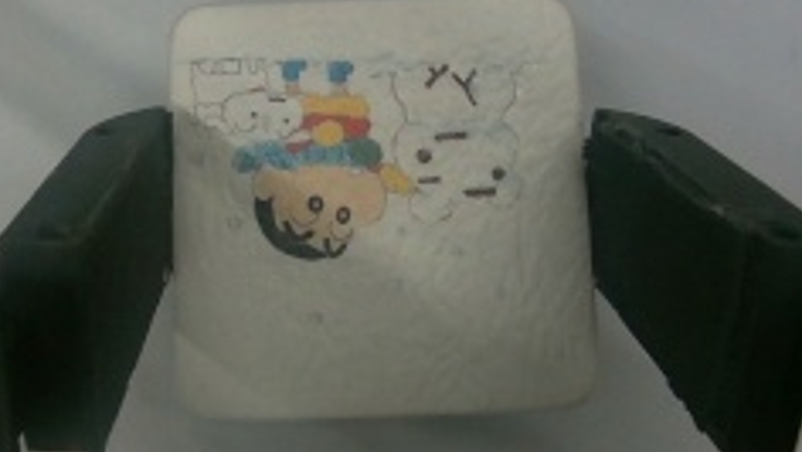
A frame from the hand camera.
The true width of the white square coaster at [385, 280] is 4.8 centimeters.
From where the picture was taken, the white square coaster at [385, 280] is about 8.5 centimeters away.
